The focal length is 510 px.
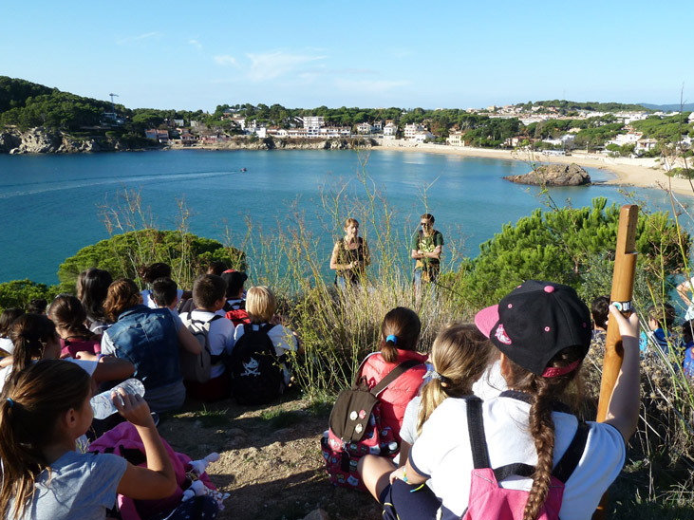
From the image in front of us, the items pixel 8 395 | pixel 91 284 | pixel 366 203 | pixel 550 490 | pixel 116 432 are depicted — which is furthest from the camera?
pixel 366 203

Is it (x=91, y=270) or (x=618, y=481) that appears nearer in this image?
(x=618, y=481)

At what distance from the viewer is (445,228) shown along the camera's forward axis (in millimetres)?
17537

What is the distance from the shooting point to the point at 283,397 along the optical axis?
11.4 ft

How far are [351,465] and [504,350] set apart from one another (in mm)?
1254

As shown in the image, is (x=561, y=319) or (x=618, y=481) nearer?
(x=561, y=319)

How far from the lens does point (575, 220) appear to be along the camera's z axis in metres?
5.71

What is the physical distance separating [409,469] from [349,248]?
3209 mm

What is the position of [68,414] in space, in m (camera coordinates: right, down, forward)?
(-0.77, 0.43, 1.41)

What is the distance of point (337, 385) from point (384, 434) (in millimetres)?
1303

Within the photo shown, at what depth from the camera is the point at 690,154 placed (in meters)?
2.46

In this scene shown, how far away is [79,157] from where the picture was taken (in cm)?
6089

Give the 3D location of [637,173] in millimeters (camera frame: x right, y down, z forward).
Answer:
(26396, -7880, 45640)

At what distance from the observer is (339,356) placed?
357 centimetres

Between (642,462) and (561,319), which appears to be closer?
(561,319)

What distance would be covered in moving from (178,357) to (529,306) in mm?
2492

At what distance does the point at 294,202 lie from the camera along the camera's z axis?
451 cm

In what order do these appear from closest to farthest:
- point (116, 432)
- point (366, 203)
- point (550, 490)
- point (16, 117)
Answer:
point (550, 490) < point (116, 432) < point (366, 203) < point (16, 117)

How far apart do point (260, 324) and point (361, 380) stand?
117 centimetres

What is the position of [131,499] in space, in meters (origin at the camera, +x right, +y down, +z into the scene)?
(-0.74, 0.82, 1.74)

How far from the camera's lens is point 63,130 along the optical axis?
6740 centimetres

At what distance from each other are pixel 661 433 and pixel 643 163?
173 ft

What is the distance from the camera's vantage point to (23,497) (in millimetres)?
1346
